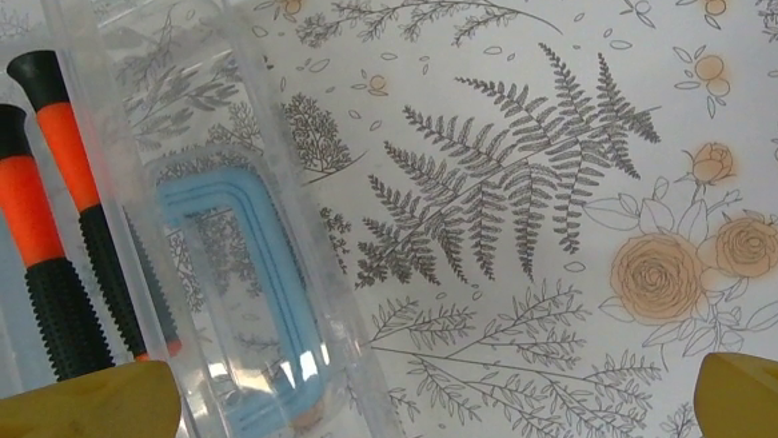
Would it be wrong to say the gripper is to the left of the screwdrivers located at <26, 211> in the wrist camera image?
yes
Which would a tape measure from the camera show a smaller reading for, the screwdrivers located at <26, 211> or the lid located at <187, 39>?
the screwdrivers
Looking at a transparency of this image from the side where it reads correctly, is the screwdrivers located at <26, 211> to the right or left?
left
